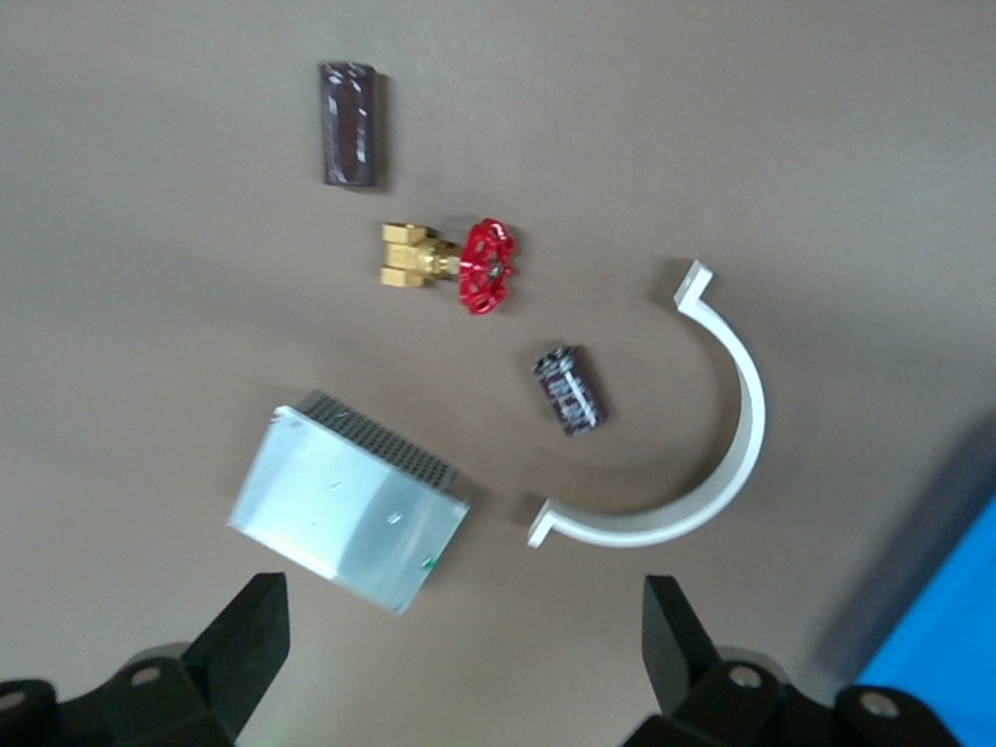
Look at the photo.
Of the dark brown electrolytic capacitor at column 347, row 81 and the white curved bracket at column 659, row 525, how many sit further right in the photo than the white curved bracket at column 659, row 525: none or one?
None.
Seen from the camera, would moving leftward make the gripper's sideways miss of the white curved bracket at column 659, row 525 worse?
Yes.
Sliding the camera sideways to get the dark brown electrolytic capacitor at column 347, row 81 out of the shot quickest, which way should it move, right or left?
Right.
